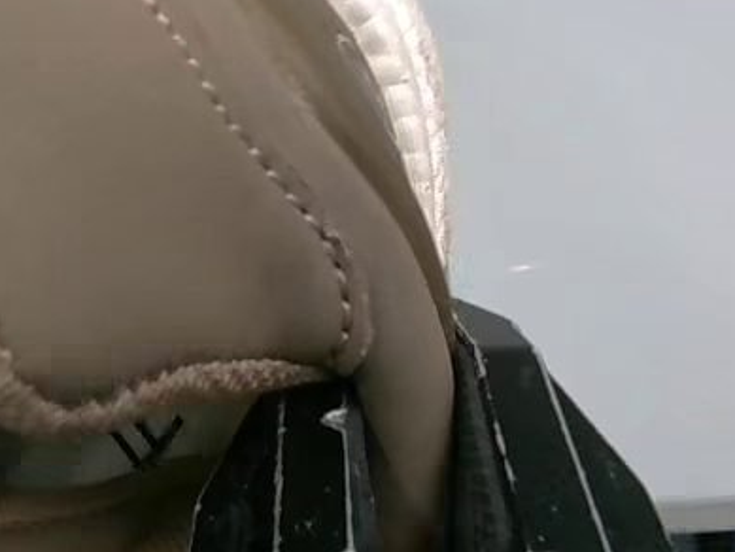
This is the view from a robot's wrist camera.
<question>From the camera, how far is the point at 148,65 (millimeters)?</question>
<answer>63 mm.</answer>
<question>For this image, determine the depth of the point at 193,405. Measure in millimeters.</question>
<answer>69 mm.</answer>
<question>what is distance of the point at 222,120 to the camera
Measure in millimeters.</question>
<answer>65 mm.</answer>
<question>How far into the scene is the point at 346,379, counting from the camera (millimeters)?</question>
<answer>72 mm.</answer>
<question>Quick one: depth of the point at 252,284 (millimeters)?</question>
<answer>66 mm.</answer>
